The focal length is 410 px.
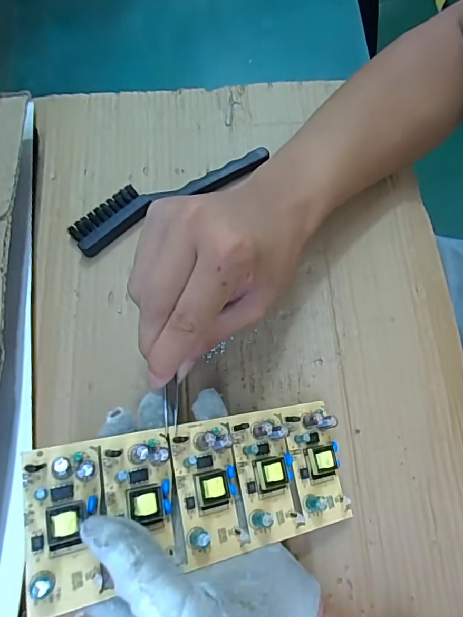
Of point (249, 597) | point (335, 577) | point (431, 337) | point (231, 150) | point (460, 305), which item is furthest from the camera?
point (460, 305)

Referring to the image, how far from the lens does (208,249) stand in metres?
0.205

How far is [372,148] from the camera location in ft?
0.944

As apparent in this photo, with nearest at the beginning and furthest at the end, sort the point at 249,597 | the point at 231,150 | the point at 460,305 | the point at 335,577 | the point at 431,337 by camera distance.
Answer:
the point at 249,597
the point at 335,577
the point at 431,337
the point at 231,150
the point at 460,305

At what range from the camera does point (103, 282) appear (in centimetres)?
32.4

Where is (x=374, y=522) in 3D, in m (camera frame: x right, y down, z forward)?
(0.092, 0.138, 0.256)

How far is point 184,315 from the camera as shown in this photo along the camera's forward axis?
0.214m

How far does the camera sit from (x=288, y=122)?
36.7cm

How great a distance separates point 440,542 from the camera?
0.249m

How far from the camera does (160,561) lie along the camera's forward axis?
0.576ft

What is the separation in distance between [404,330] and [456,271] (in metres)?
0.261

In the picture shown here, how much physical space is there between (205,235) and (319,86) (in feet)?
0.823

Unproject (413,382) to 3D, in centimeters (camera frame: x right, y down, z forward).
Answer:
(12.8, 5.2, 28.3)

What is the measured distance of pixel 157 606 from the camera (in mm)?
166

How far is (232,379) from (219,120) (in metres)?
0.229

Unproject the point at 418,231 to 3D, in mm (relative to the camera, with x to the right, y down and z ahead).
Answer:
(151, -62, 328)

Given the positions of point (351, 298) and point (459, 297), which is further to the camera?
point (459, 297)

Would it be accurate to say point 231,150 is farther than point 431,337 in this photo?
Yes

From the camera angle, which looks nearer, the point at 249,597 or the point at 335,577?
the point at 249,597

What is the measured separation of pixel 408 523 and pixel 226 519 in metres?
0.123

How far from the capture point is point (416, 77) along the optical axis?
0.289 metres

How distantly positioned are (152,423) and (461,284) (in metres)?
0.429

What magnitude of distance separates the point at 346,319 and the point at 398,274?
0.056 metres
